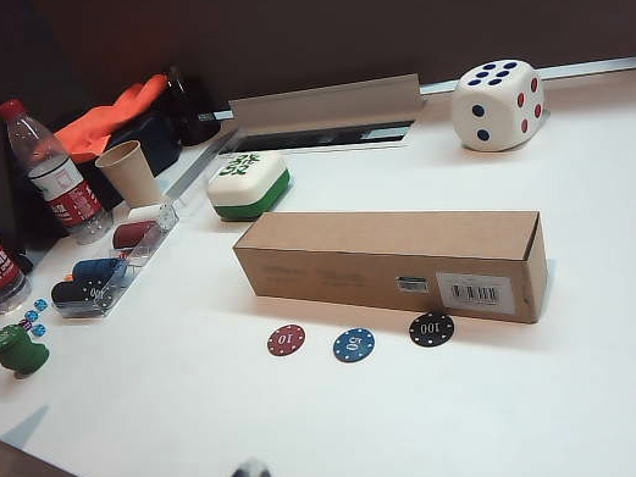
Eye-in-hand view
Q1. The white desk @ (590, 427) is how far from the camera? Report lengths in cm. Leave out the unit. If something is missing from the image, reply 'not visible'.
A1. 36.9

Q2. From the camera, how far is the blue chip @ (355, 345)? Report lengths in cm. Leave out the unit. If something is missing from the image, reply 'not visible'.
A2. 49.8

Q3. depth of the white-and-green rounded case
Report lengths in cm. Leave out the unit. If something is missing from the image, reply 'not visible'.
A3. 71.5

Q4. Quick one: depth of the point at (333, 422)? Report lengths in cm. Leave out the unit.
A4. 43.8

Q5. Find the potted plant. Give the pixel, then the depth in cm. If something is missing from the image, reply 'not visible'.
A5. not visible

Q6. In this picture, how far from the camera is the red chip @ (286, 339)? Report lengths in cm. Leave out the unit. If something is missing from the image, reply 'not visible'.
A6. 53.5

